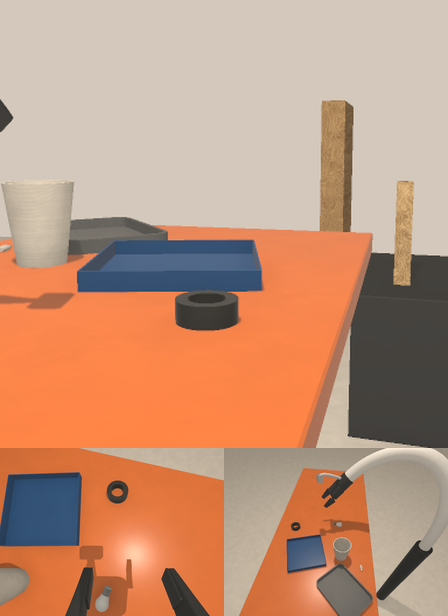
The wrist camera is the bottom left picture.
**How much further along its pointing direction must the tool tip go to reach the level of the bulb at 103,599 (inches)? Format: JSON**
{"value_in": 1.8}

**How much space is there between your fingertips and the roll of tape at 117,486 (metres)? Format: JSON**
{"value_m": 0.237}

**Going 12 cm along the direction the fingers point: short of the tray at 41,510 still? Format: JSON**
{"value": true}

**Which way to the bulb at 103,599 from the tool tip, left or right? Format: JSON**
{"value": "left"}

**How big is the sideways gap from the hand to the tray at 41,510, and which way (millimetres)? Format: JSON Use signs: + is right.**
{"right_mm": -194}

